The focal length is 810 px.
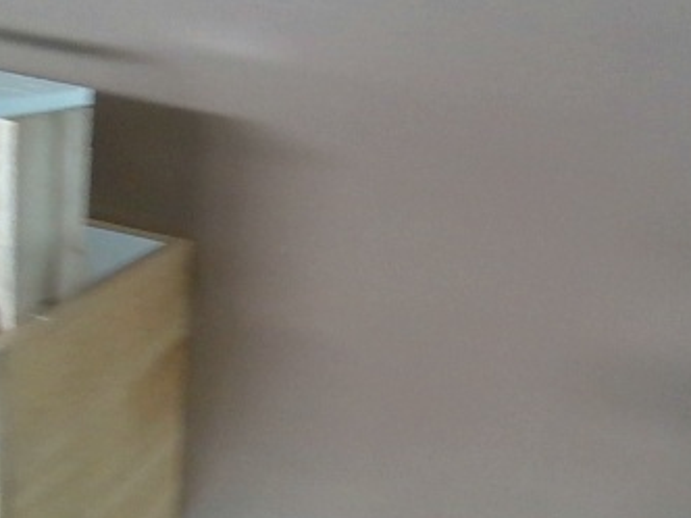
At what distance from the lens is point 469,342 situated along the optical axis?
0.542 metres

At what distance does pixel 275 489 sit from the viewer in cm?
62.6

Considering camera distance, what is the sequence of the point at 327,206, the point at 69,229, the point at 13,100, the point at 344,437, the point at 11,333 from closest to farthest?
the point at 13,100
the point at 11,333
the point at 69,229
the point at 327,206
the point at 344,437

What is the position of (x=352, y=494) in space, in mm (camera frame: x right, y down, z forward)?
(6, 177, 606)

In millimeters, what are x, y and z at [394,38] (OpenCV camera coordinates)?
(31, -136, 497)

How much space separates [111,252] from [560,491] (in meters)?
0.349

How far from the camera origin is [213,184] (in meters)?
0.564

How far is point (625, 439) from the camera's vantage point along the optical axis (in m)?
0.530

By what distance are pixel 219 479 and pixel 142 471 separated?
0.258ft

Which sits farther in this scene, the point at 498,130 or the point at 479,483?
the point at 479,483

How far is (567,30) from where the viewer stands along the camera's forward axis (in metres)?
0.465

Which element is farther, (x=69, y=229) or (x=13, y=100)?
(x=69, y=229)

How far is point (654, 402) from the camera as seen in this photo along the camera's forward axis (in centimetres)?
51.6

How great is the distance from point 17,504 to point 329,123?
28.8 cm

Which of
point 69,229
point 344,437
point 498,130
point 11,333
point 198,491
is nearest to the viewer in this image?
point 11,333

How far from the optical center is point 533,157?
49.3 cm

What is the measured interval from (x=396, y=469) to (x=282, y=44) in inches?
12.19

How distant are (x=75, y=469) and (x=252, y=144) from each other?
9.18 inches

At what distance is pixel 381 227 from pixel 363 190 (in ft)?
0.091

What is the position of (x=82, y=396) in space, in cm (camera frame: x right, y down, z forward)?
(-15.4, 8.1, 47.9)

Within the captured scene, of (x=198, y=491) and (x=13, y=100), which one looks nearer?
(x=13, y=100)

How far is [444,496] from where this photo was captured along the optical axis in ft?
1.915

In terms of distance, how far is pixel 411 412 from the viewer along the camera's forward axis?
571 millimetres
